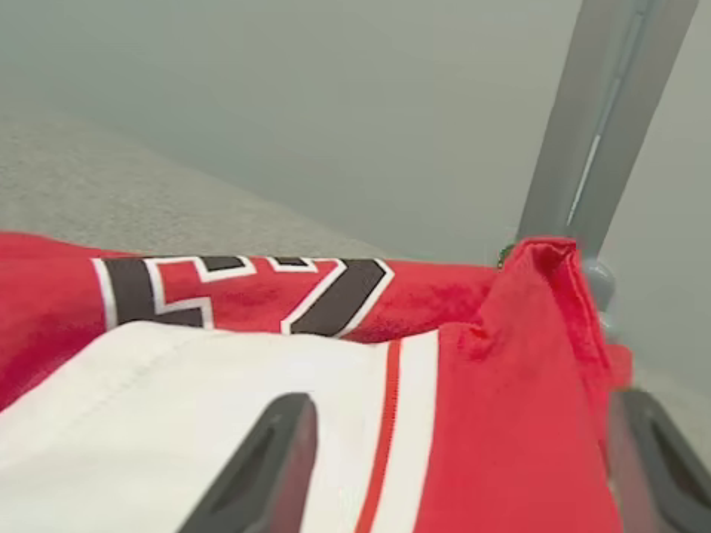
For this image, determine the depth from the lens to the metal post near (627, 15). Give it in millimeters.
Depth: 459 millimeters.
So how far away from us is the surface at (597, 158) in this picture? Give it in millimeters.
About 505 millimeters from the camera.
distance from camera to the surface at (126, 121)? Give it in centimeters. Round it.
The camera is 72 centimeters from the surface at (126, 121).
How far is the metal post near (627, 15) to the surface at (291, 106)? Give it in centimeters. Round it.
It's about 27 centimeters.
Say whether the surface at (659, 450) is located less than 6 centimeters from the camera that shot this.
no
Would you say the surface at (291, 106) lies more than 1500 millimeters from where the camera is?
no
